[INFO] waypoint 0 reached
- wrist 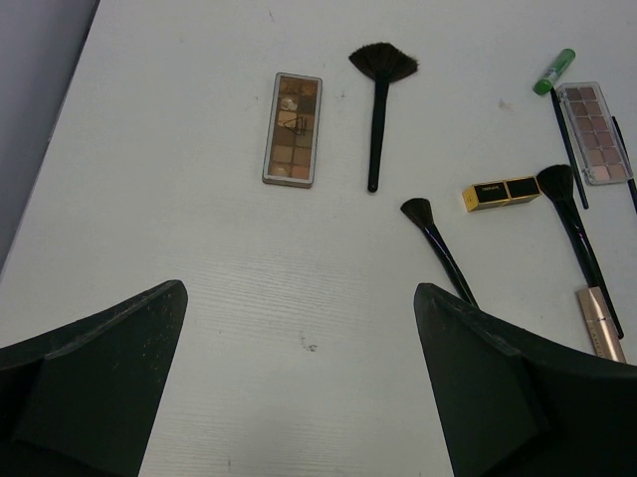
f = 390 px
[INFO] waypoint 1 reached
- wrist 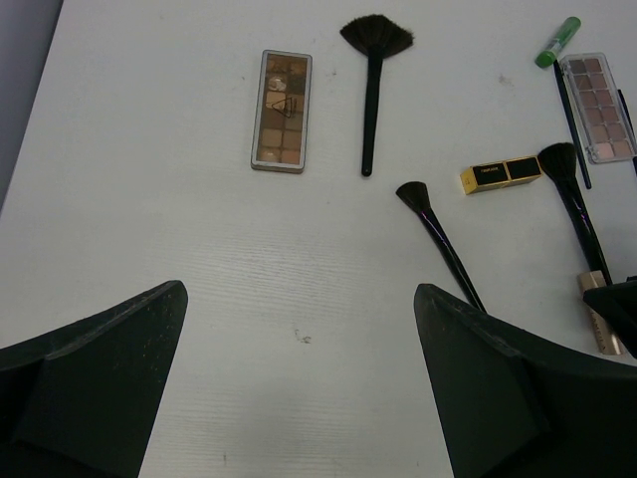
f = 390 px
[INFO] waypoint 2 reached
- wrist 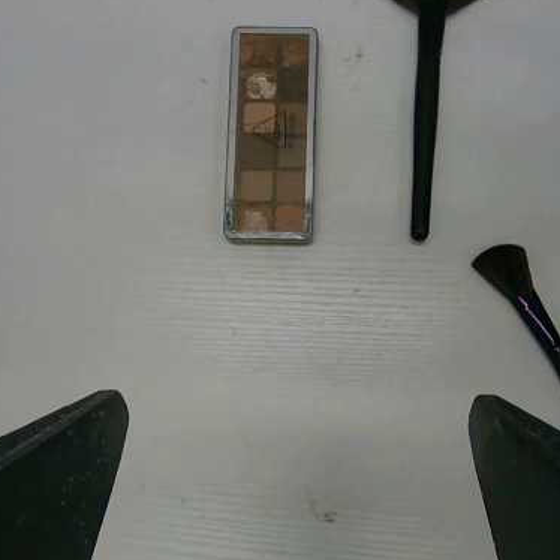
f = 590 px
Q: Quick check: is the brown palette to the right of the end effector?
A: no
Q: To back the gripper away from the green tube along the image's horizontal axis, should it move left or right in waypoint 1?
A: left
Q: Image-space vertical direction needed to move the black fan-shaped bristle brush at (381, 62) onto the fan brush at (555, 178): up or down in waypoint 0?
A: down
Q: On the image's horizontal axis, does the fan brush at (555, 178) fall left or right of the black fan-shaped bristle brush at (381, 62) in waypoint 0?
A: right
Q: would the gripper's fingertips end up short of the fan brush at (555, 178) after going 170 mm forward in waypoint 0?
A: yes
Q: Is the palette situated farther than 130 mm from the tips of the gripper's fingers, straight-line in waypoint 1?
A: yes
